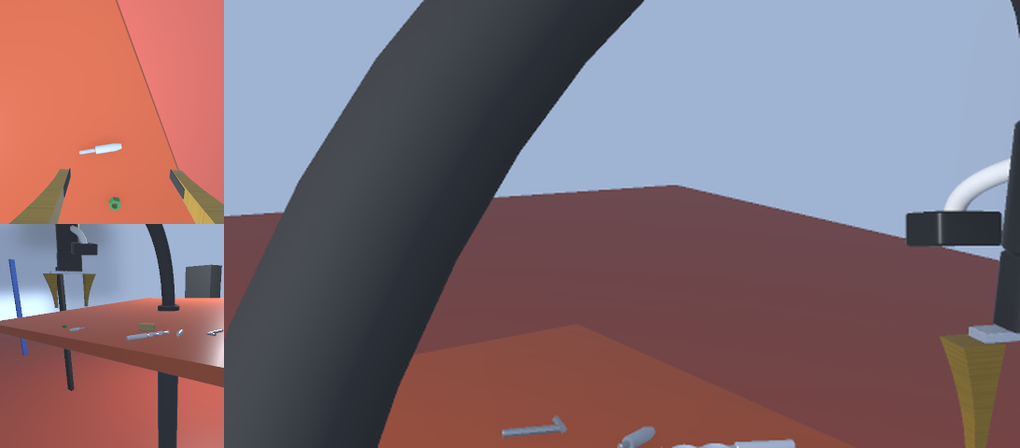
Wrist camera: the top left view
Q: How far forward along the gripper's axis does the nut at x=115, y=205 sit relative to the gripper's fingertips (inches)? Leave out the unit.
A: 2.6
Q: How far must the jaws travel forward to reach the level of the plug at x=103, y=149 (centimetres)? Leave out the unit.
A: 5.9
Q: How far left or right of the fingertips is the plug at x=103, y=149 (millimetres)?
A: left 12
